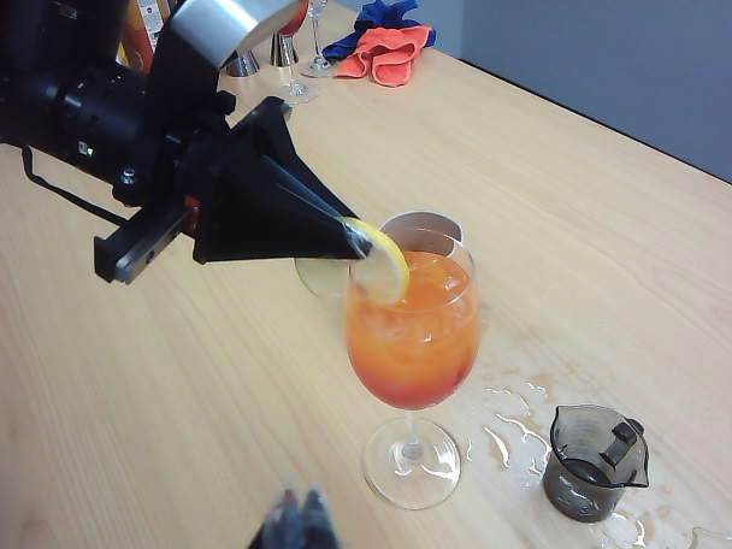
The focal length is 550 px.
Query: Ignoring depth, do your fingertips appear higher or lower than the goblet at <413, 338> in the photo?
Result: lower
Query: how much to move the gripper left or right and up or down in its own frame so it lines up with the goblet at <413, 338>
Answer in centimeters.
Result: right: 3.5 cm / down: 8.1 cm
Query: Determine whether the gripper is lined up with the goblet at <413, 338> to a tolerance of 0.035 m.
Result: no
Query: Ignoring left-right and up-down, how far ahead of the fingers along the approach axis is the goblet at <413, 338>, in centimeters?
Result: 15.4 cm
